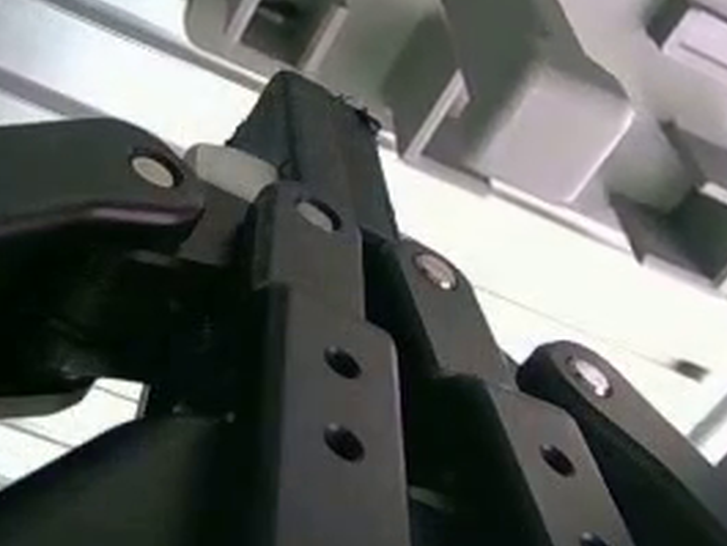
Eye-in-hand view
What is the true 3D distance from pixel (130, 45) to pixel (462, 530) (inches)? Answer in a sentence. The distance separating pixel (130, 45) and pixel (462, 530) is roughly 12.0 inches.
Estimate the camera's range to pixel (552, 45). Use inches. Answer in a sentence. Pixel (552, 45) appears at a camera distance of 9.3 inches.
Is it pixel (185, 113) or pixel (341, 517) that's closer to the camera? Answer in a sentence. Looking at pixel (185, 113) and pixel (341, 517), the camera sits closer to pixel (341, 517).
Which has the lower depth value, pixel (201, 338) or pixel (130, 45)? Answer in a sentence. Of pixel (201, 338) and pixel (130, 45), the lower depth value goes to pixel (201, 338).
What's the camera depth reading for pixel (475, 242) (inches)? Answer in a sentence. The estimated depth of pixel (475, 242) from the camera is 16.9 inches.
